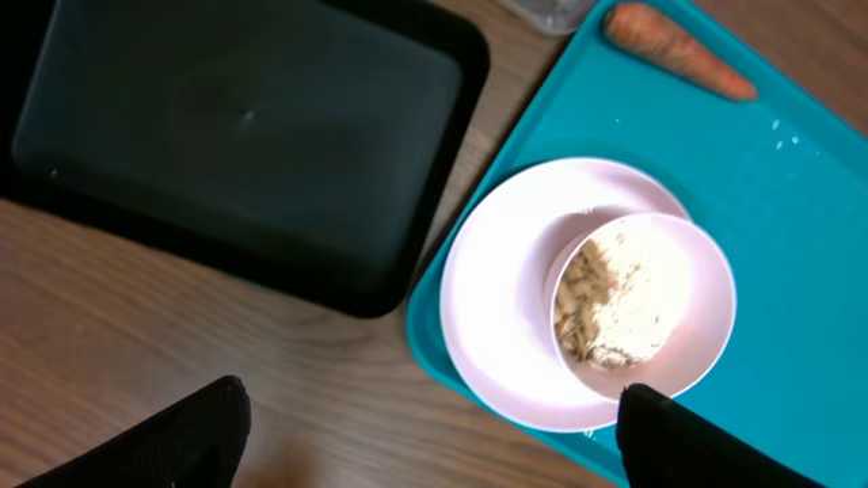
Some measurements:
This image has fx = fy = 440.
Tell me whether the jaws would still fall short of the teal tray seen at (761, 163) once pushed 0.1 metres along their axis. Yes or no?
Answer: yes
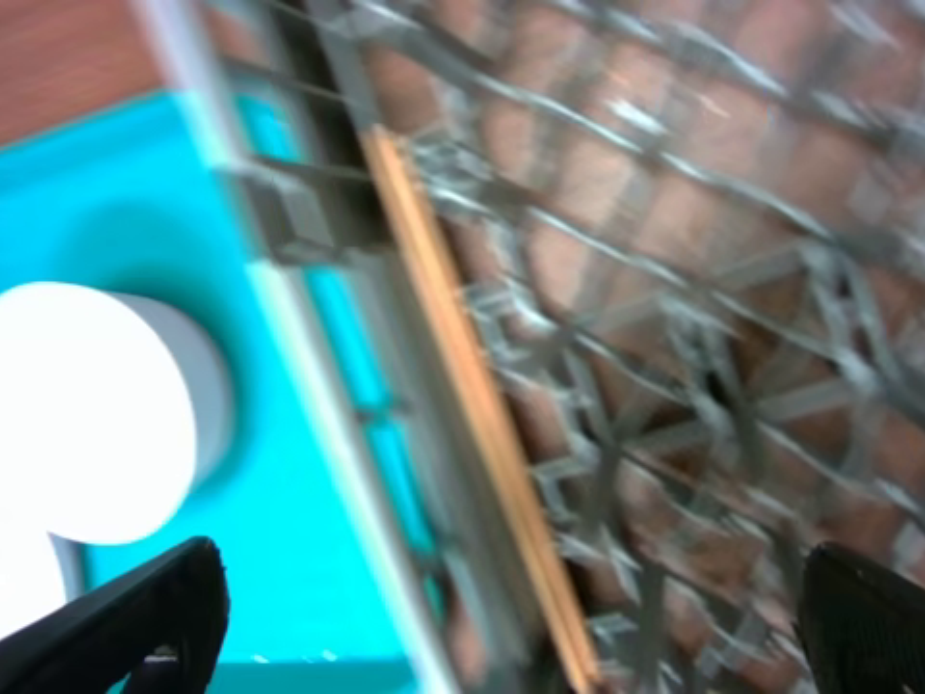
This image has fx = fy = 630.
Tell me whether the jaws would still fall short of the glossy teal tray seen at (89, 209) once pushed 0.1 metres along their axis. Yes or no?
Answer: yes
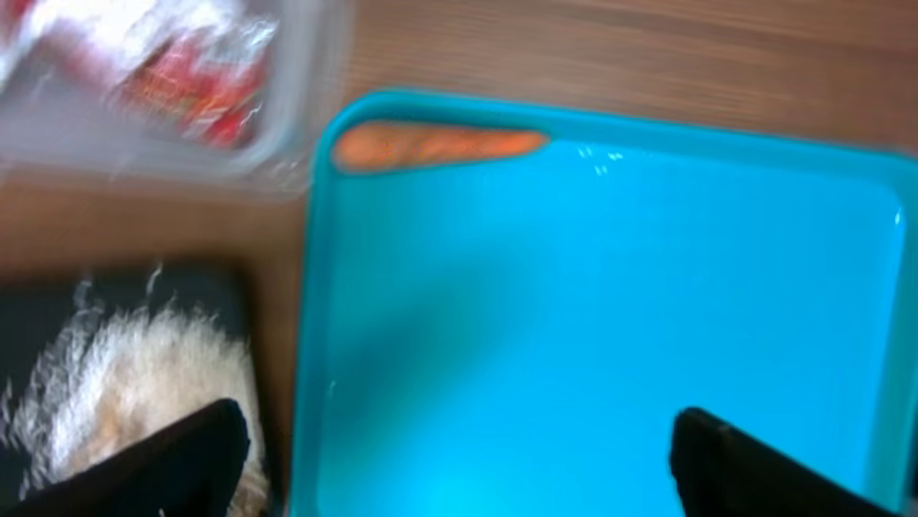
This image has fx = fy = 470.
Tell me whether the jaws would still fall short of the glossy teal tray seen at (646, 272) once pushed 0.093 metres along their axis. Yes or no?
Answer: yes
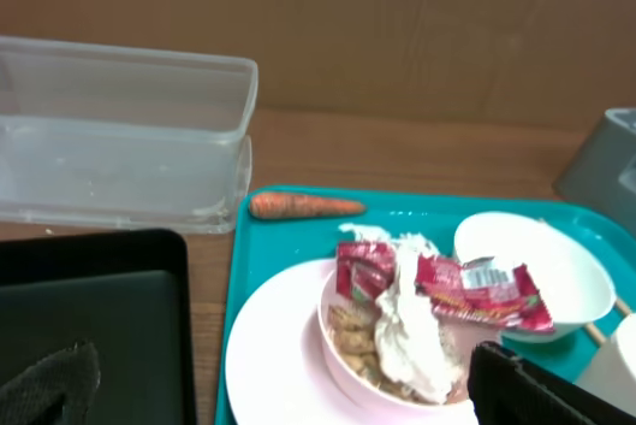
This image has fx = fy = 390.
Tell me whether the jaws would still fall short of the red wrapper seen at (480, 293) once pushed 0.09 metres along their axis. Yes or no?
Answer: yes
